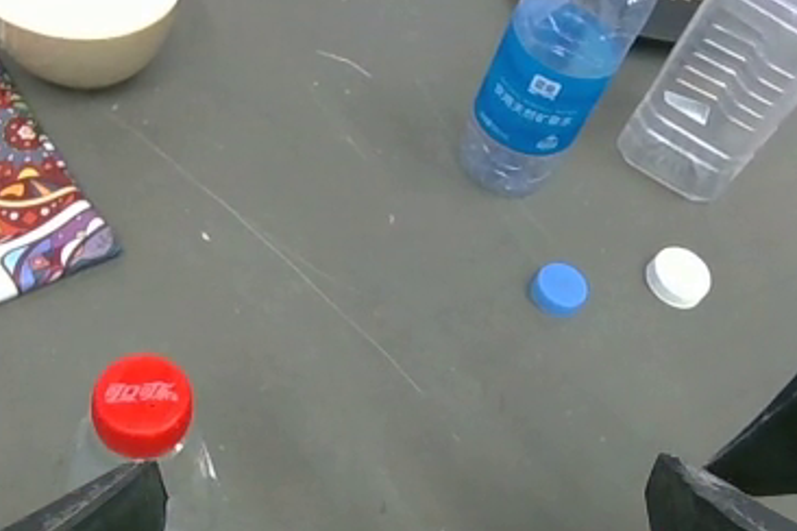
Would someone who claims the blue cap at (556, 288) lies right of the image centre be mistaken? -> no
Which side edge, right or left, could the blue cap at (556, 288) reach with the shorter sideways trip? -> right
